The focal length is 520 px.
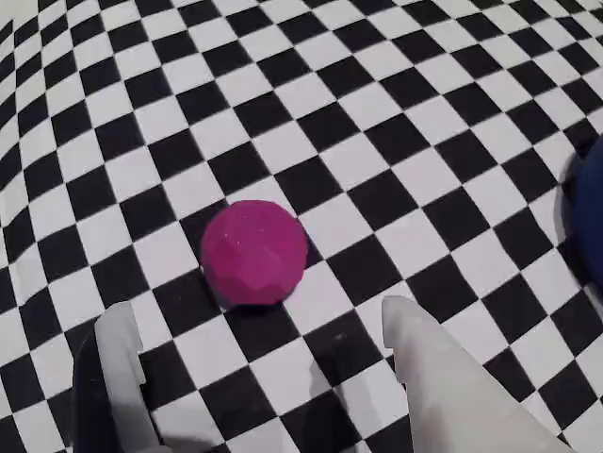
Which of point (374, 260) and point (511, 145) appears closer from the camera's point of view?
point (374, 260)

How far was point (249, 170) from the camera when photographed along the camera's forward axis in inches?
7.76

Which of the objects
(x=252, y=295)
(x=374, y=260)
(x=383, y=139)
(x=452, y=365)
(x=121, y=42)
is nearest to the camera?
(x=452, y=365)

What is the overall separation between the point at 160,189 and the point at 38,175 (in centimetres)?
6.3

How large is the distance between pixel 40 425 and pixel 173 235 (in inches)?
3.72

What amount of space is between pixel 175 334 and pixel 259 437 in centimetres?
4.6

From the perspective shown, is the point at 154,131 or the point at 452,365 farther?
the point at 154,131

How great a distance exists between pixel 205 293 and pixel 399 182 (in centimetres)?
8.3

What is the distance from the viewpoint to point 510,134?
0.207m

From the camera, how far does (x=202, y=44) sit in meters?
0.228

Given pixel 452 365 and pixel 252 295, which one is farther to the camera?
pixel 252 295

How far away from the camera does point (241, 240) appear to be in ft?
0.487

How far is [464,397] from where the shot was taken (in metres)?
0.077

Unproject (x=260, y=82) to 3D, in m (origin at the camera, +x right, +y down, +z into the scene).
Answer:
(-0.034, -0.061, 0.218)

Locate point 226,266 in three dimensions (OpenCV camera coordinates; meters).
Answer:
(-0.033, 0.013, 0.149)

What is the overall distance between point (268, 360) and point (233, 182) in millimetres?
70

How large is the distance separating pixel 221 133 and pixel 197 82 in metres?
0.033

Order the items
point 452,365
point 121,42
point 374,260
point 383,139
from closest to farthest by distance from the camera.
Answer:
point 452,365, point 374,260, point 383,139, point 121,42

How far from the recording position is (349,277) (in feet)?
0.582

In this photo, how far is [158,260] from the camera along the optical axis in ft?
0.587

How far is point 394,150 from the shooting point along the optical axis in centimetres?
20.1

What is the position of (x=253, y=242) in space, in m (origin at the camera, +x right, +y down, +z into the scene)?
(-0.025, 0.006, 0.149)

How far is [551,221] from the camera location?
7.48 inches
